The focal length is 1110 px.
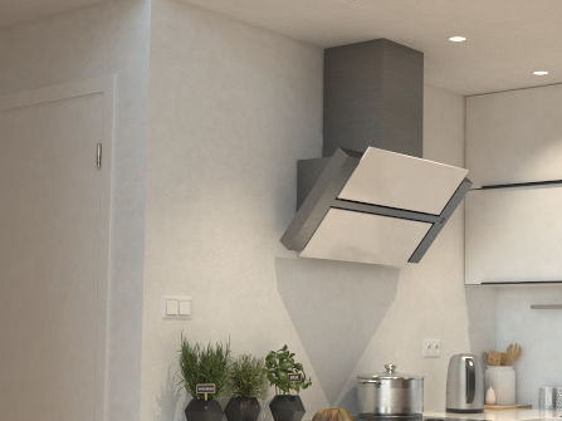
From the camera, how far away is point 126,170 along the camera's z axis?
401 cm

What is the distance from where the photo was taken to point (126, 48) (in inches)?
160

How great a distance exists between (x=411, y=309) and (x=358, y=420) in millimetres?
797

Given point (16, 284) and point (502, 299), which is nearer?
point (16, 284)

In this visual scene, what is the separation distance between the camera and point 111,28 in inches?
163

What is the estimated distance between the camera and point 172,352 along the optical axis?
397 cm

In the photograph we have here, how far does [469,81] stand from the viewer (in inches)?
206

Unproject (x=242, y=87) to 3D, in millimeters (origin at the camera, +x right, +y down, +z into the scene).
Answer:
(-147, -472, 4327)

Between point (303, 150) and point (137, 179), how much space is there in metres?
0.87

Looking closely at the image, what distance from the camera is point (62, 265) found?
4.19 m

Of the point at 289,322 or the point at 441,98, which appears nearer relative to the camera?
the point at 289,322

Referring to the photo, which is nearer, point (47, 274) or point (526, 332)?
point (47, 274)

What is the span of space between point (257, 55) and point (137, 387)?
139 centimetres

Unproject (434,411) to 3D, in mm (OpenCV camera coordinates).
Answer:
(709, 931, 5094)

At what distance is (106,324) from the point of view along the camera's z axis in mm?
3988

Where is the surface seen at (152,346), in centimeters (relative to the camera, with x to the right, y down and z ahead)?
(-44, 47, 391)

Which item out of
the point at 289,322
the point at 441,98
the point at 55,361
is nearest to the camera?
the point at 55,361

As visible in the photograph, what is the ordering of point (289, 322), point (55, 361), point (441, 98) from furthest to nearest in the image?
point (441, 98)
point (289, 322)
point (55, 361)

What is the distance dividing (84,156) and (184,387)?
922 mm

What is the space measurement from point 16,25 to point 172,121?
2.95 ft

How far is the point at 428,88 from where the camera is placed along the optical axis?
5.31 metres

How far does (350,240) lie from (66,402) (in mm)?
1290

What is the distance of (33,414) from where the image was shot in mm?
4222
